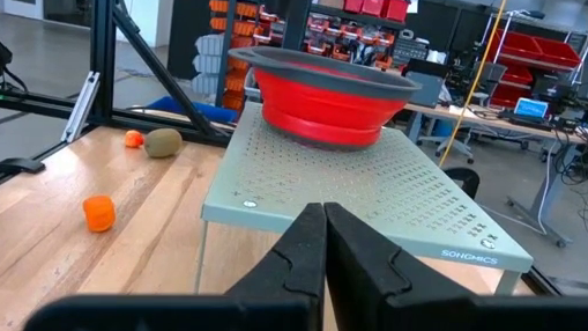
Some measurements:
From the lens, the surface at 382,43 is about 2.26 meters away.
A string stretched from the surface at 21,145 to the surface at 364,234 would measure 3.01 meters.
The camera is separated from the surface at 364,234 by 0.08 meters.
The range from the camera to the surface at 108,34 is 0.68 meters.
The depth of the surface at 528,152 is 5.04 meters.
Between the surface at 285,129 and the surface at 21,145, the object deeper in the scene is the surface at 21,145.
